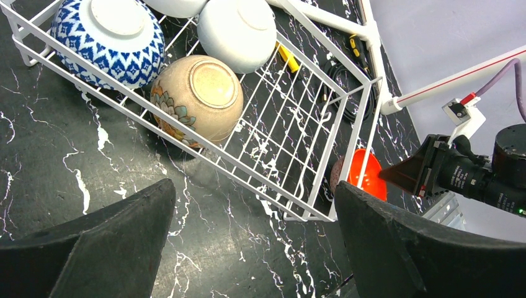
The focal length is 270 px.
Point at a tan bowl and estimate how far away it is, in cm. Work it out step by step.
Location: (198, 99)
Edges: (165, 69), (239, 117)
Span in pixels = sqrt((239 - 165)**2 + (117 - 69)**2) = 88 px
Real span ~ 9.8 cm
Distance = focal length * real span / span in pixels = 270 * 9.8 / 88 = 30.1 cm
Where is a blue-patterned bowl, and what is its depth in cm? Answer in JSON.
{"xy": [108, 40], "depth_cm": 25.9}
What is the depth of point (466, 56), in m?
0.641
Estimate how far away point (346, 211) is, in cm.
12.9
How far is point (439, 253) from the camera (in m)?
0.064
